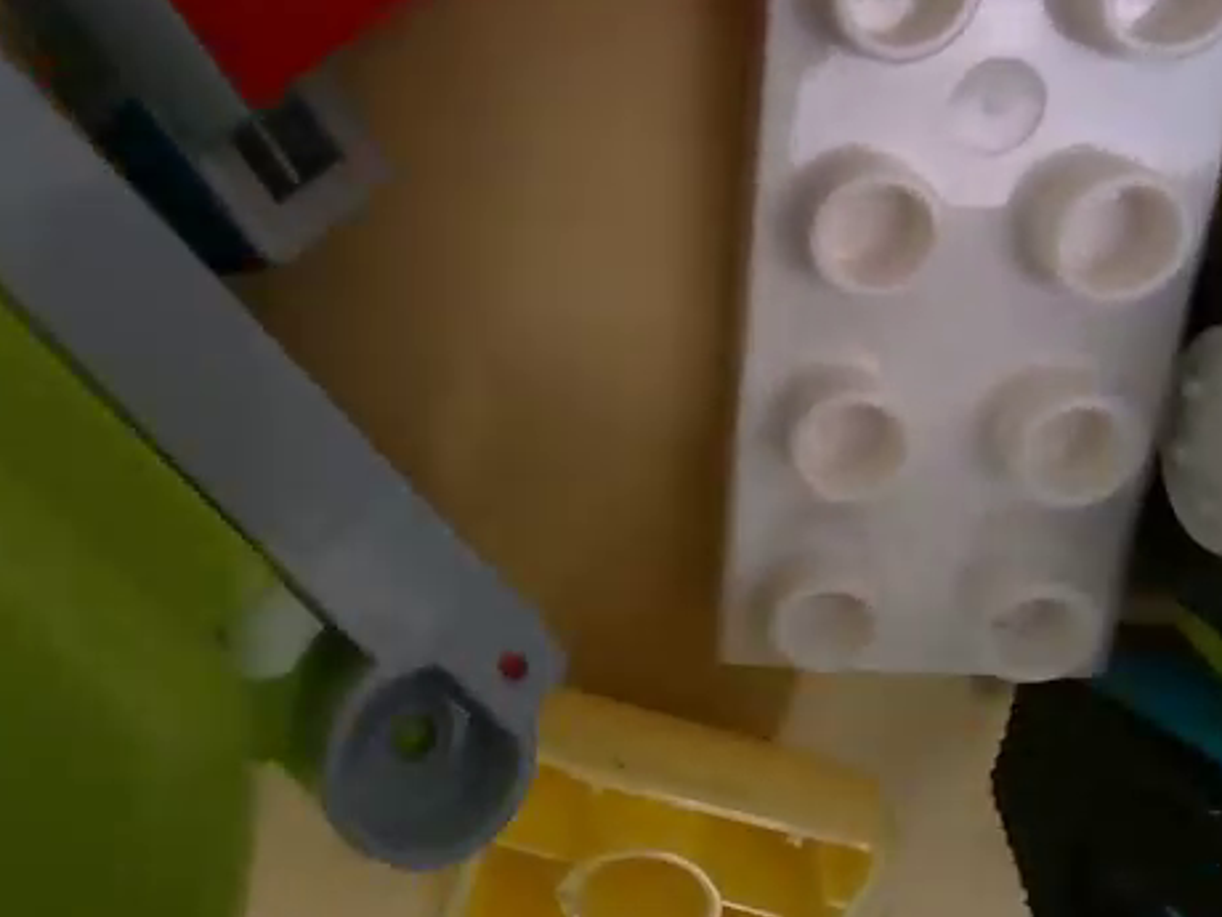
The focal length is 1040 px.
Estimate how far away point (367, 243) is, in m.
0.09
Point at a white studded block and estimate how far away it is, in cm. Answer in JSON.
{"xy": [976, 221], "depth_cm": 7.6}
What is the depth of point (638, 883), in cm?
9.4
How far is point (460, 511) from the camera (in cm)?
9.9
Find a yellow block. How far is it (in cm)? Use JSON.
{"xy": [668, 846], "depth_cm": 8.9}
